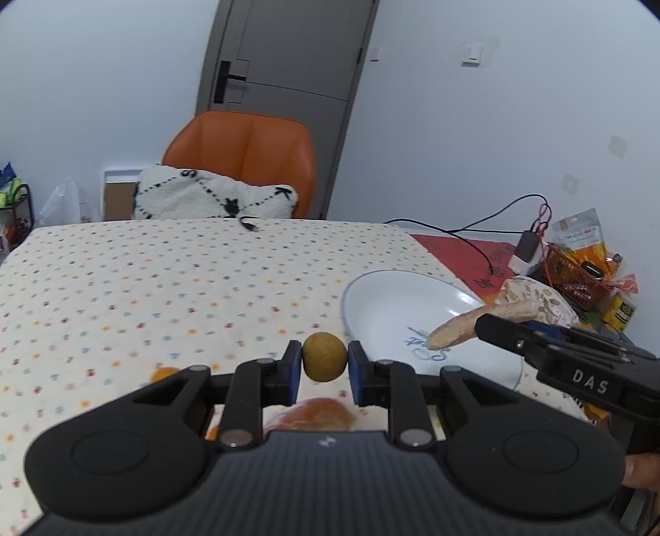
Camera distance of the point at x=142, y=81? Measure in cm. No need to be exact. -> 108cm or so.
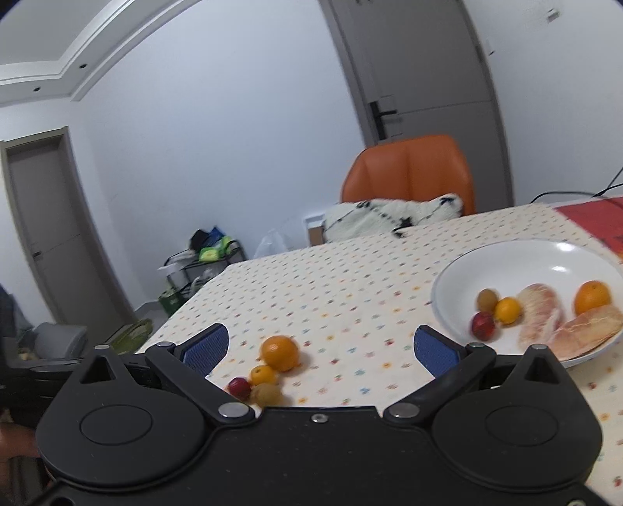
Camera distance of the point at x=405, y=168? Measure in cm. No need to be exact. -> 94cm or so.
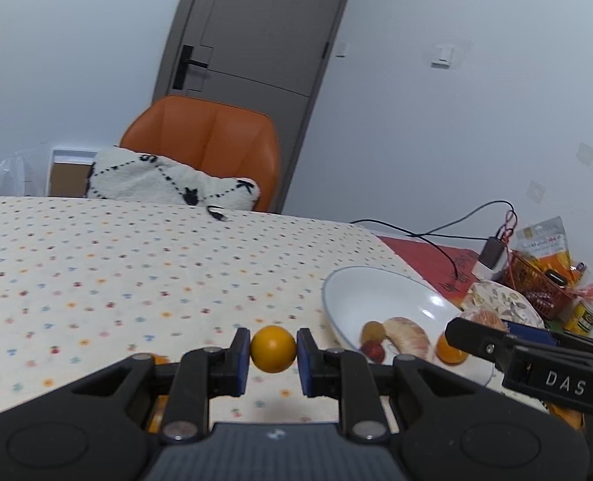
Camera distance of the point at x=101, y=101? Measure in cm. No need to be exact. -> 125cm or so.
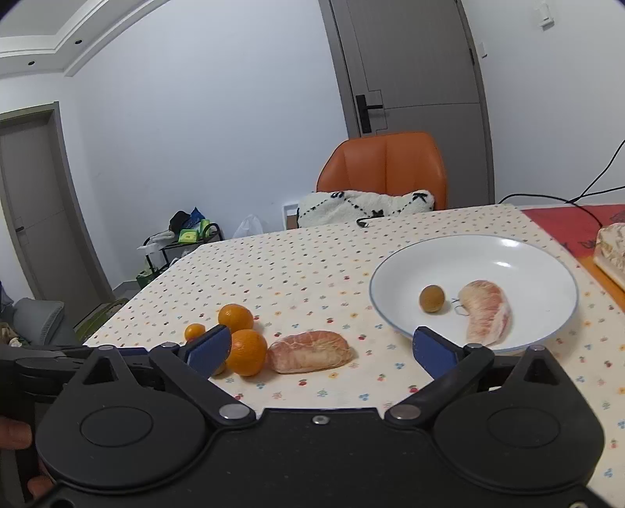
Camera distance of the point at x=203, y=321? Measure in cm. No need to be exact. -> 34cm or so.
